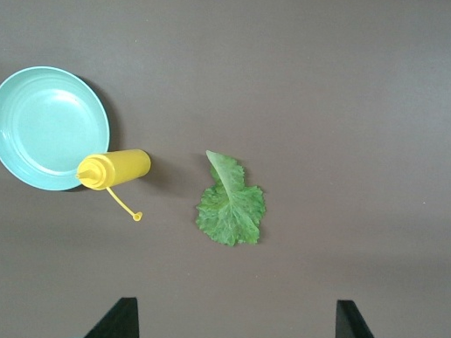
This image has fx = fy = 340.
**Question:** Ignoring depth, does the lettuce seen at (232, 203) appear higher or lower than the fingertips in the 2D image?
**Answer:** higher

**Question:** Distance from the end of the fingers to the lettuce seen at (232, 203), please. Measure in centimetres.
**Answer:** 39.7

